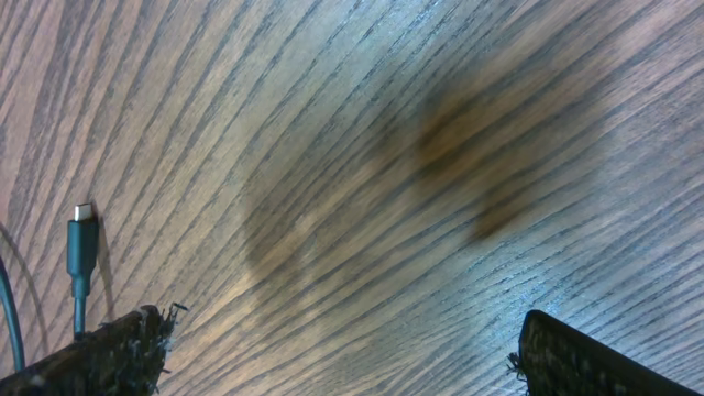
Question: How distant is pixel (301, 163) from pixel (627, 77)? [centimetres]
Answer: Approx. 10.1 centimetres

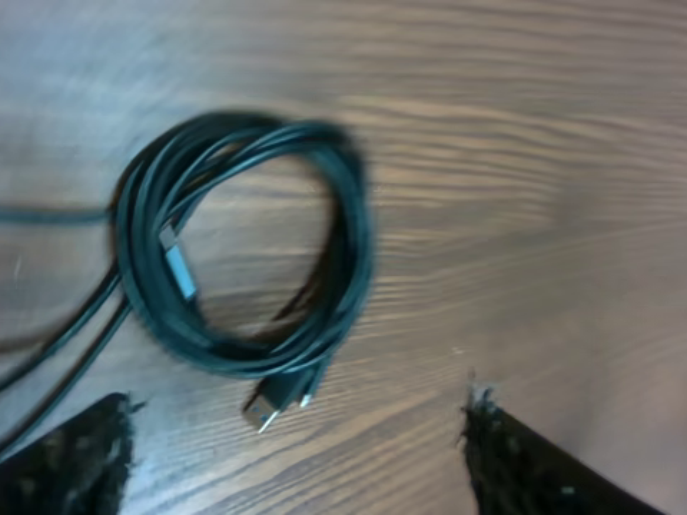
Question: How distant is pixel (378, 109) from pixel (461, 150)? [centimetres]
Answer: Approx. 6.0 centimetres

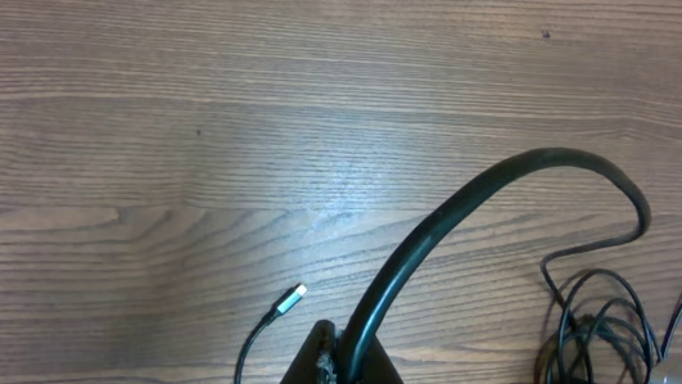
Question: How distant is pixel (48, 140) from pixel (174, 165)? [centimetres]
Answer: Approx. 9.3 centimetres

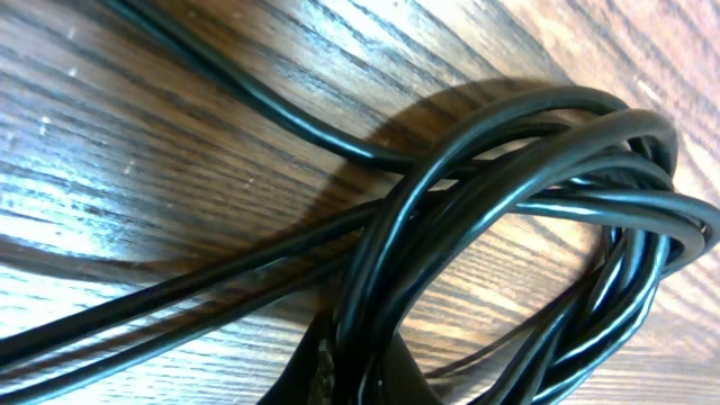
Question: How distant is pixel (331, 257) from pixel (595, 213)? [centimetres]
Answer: Approx. 6.3 centimetres

